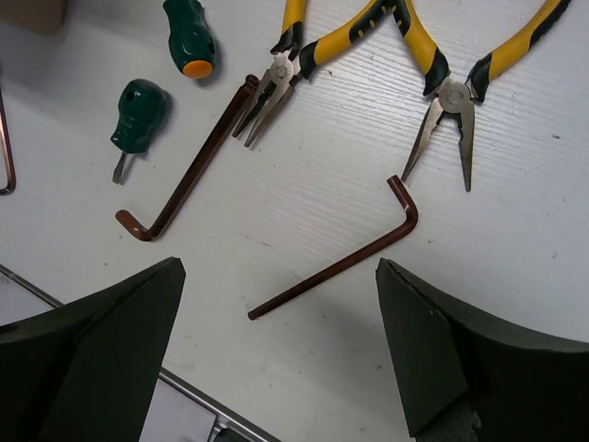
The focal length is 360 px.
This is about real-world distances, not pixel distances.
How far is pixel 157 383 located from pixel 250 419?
9.8 cm

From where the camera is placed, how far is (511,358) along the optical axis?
0.193 feet

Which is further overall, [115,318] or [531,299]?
[531,299]

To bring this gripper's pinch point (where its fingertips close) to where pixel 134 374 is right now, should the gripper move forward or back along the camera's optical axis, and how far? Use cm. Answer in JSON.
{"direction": "back", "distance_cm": 4.4}

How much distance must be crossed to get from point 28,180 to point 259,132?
0.878 ft

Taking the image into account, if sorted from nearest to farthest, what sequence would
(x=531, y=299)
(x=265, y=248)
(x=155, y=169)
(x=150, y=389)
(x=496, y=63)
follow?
1. (x=150, y=389)
2. (x=496, y=63)
3. (x=531, y=299)
4. (x=265, y=248)
5. (x=155, y=169)

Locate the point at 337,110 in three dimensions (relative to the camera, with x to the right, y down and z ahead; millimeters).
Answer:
(31, -84, 260)

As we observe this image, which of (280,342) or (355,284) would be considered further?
(280,342)

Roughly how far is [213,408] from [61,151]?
0.945 ft

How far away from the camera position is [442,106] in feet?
0.743

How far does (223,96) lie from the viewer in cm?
28.8

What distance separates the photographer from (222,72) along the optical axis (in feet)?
0.936

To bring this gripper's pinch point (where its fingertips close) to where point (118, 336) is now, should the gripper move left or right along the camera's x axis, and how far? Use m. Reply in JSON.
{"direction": "left", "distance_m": 0.041}

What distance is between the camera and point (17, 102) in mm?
364

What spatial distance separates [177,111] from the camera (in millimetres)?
303

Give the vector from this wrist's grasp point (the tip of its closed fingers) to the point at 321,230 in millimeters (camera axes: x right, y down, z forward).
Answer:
(27, -13, 125)

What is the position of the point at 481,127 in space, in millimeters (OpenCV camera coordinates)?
(121, -64, 231)

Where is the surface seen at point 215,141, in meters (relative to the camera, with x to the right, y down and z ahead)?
(-0.063, -0.068, 0.289)

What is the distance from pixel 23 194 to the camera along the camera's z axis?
0.377 meters

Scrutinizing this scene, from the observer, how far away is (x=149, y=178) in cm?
32.1

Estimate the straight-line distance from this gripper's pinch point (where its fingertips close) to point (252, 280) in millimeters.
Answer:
156

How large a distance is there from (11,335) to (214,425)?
0.999 ft

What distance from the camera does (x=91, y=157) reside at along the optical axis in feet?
1.117

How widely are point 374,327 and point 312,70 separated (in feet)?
0.635

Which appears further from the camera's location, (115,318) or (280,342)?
(280,342)

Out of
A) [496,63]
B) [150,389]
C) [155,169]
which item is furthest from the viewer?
[155,169]

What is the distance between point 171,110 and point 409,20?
19.7 cm
